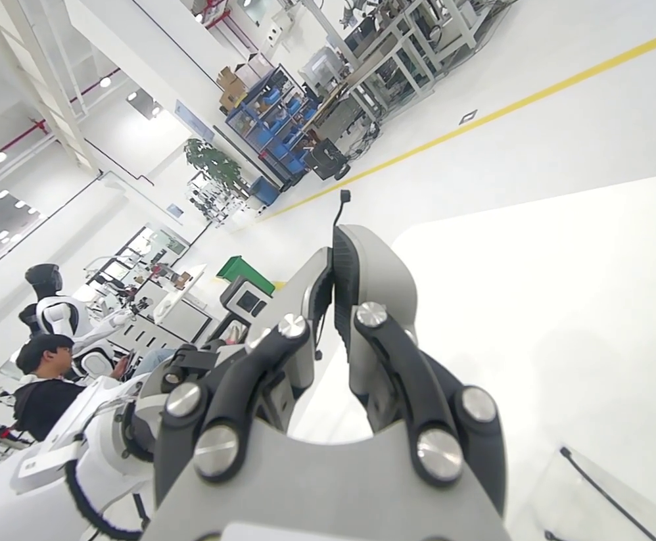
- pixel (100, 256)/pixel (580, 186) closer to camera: pixel (580, 186)
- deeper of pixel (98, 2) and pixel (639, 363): pixel (98, 2)
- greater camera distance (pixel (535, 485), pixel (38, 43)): pixel (38, 43)
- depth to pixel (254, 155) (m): 4.3
